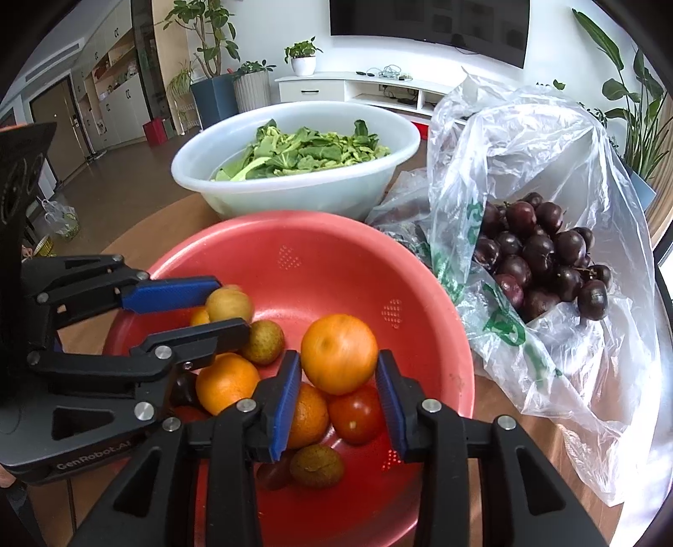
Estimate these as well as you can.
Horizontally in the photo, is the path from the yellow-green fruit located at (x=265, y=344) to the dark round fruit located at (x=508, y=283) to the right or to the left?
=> right
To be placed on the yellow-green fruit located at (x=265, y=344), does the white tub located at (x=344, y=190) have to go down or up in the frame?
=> down
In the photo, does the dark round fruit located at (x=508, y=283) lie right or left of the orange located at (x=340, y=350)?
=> right
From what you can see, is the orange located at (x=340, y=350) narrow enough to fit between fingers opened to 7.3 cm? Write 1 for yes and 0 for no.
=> 1
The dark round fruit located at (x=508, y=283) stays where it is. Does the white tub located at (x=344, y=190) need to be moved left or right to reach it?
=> right
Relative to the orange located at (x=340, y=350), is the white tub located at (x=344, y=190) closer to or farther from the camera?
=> farther
